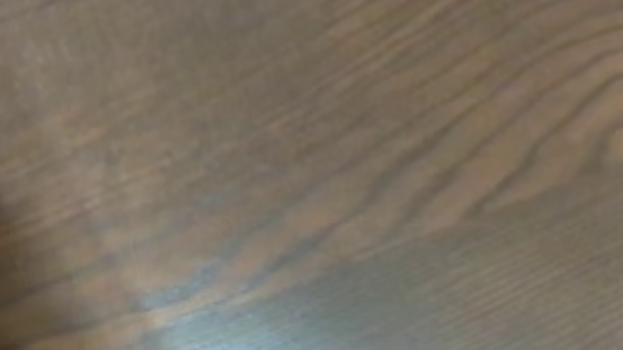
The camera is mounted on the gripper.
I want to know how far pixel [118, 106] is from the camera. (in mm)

approximately 337 mm

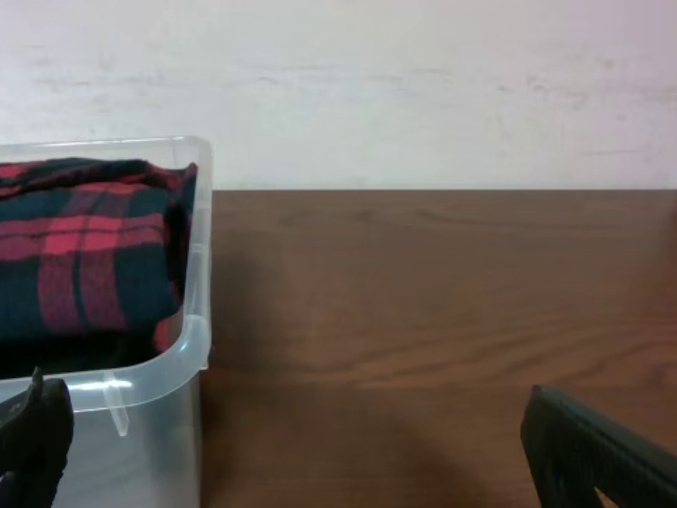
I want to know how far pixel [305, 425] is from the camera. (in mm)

approximately 293 mm

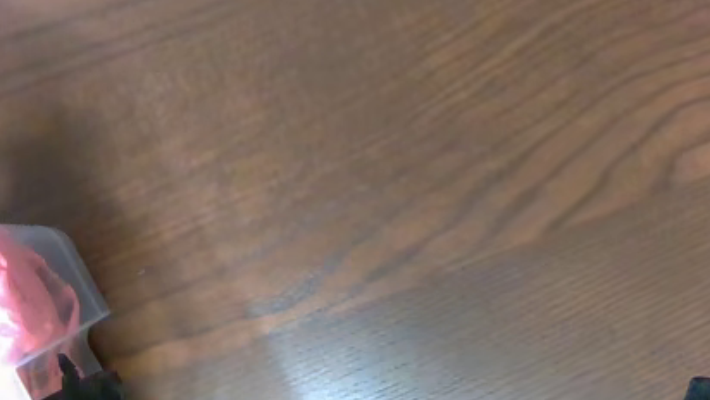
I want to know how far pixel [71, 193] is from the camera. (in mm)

approximately 356 mm

